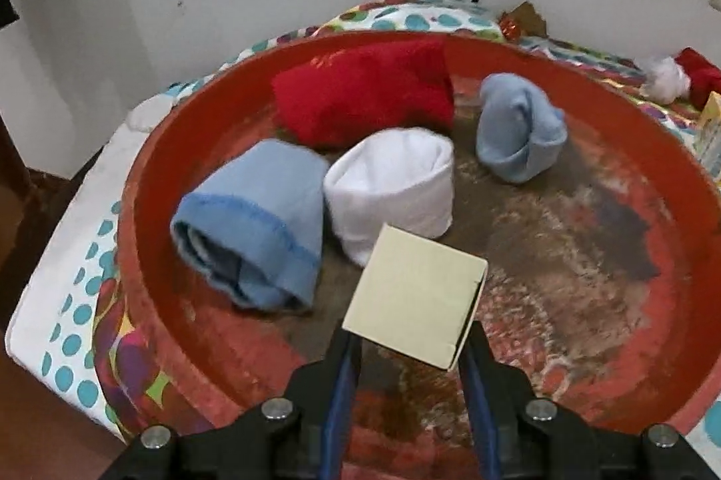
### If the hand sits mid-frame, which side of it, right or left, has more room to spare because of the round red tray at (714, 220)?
left

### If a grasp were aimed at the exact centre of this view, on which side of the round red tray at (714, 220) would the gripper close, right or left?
left

